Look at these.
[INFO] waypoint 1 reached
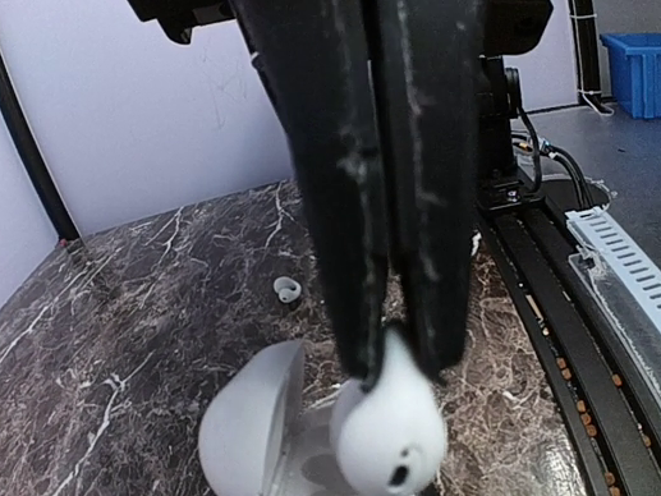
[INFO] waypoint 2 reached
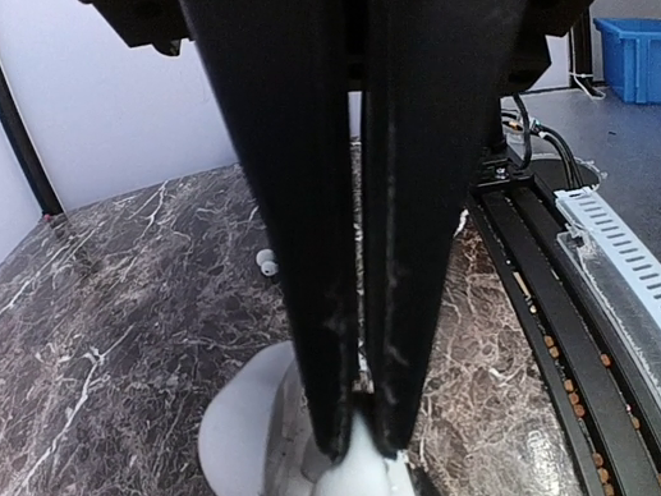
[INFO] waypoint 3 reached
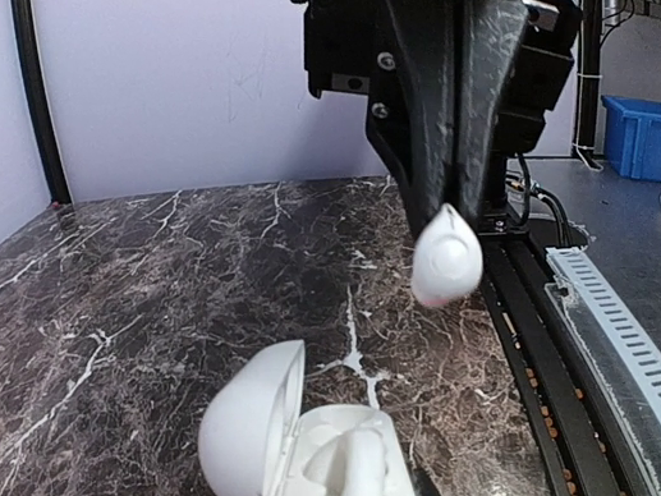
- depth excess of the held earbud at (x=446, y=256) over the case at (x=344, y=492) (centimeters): 2.9
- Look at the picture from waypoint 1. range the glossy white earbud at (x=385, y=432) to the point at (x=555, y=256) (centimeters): 34.1
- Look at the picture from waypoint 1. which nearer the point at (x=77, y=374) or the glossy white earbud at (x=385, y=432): glossy white earbud at (x=385, y=432)
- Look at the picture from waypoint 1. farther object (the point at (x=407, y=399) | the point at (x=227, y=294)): point at (x=227, y=294)
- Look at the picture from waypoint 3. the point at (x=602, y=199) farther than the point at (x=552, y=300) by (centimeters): 18.2
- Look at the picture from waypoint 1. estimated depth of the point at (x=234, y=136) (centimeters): 70.3
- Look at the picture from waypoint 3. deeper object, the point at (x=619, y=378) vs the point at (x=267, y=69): point at (x=267, y=69)
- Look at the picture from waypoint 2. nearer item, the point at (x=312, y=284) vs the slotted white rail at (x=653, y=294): point at (x=312, y=284)
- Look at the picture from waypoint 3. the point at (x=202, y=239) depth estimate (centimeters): 51.7
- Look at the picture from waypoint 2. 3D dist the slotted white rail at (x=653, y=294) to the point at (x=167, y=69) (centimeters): 71.1
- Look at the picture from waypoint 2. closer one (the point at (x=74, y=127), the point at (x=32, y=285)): point at (x=32, y=285)
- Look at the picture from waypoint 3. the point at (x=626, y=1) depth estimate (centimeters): 54.3
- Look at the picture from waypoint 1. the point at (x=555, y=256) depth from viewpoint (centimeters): 33.1
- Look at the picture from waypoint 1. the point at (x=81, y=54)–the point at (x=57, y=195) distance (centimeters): 29.5
